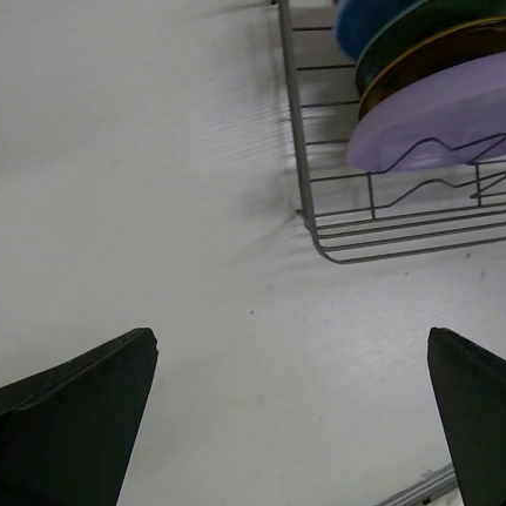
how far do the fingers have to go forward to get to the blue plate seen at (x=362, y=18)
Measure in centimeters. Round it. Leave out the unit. 25
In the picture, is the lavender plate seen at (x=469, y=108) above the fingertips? yep
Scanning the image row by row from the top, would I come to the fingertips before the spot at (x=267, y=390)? yep
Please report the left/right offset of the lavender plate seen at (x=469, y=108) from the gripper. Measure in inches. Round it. 4 right
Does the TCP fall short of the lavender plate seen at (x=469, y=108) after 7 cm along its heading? yep
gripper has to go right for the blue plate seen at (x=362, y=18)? yep
